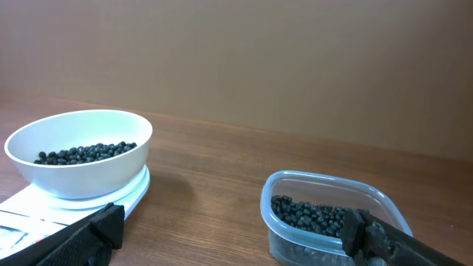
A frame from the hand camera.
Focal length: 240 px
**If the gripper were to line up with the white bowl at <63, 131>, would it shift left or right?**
left

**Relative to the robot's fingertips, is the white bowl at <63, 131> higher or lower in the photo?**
Higher.

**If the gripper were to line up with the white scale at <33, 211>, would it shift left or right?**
left

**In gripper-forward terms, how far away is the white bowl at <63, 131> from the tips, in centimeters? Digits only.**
25.6

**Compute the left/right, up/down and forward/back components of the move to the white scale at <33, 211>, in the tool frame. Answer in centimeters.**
24.7 left; 13.8 down; 15.1 forward

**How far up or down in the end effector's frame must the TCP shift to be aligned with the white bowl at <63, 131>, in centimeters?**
7.8 down

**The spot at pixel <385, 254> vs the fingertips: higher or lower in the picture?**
Lower.

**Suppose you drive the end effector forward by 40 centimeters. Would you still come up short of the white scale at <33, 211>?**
No.

